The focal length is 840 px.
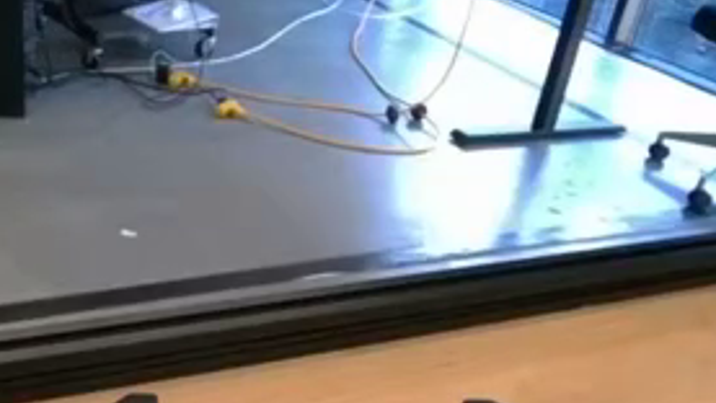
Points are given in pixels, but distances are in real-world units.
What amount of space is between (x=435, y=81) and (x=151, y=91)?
125.7cm

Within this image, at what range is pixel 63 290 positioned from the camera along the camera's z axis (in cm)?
183.9

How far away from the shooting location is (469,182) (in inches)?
112.14

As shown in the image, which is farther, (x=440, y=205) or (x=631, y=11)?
(x=631, y=11)

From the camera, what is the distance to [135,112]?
2.881m

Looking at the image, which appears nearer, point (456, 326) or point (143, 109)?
point (456, 326)

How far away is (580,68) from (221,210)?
237.4 centimetres

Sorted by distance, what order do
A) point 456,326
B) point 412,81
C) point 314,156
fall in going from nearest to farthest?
point 456,326, point 314,156, point 412,81

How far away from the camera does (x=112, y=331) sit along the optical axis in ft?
1.013

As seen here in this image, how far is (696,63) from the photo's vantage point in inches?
164.81

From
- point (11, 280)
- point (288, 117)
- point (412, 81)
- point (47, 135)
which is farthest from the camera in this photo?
point (412, 81)

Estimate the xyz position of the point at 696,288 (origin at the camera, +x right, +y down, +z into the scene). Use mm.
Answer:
(170, 46, 454)

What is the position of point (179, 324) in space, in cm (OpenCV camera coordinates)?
(-7.0, 4.8, 32.0)

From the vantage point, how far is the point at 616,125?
3.562m

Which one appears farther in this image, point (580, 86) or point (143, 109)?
point (580, 86)

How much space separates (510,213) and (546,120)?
0.783 metres

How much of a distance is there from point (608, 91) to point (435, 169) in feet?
4.413

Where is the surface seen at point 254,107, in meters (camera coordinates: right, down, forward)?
(-0.391, -0.345, 3.126)

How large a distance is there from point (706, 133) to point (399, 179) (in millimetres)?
1434

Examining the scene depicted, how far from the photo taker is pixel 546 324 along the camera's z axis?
0.396 meters

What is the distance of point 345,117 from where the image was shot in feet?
10.371

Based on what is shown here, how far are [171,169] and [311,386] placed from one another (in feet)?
7.455

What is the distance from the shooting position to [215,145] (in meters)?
2.743
